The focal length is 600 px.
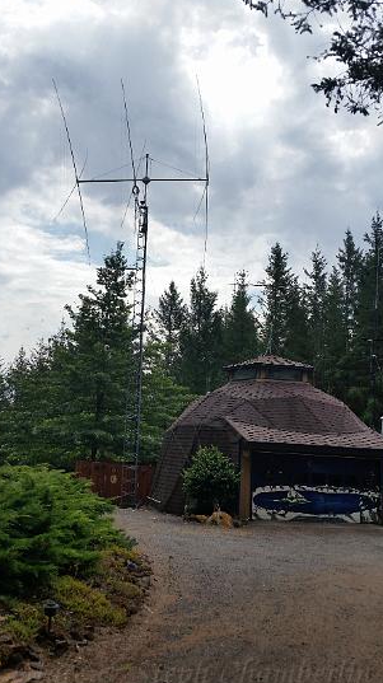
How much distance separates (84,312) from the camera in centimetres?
2964

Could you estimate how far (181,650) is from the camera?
20.7 feet

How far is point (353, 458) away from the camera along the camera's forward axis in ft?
66.0

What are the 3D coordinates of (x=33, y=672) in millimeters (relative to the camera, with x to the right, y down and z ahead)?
(-1424, 2986, 5406)

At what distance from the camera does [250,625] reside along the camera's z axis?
7154 millimetres

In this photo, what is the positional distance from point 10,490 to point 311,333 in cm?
4669

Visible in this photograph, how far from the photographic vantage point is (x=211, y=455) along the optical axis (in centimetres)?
1930

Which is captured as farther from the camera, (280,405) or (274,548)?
(280,405)

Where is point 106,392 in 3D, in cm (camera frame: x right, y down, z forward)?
(-393, 235, 2779)

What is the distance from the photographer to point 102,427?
2737cm

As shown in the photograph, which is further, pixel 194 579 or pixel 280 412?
pixel 280 412

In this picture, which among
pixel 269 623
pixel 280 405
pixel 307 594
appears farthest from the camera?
pixel 280 405

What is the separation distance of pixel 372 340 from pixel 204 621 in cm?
3291

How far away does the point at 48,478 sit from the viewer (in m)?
9.23

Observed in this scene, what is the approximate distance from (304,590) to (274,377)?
15617 mm

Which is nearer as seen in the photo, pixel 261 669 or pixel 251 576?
pixel 261 669

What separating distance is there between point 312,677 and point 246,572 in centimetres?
474

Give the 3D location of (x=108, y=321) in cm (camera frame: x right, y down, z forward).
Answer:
(-407, -100, 2964)

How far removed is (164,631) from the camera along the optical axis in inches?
274

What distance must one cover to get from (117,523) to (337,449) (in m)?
7.67

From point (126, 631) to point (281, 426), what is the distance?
14673 millimetres

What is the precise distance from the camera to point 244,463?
19.1 m

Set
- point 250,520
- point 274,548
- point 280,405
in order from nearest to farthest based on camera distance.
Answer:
point 274,548 → point 250,520 → point 280,405
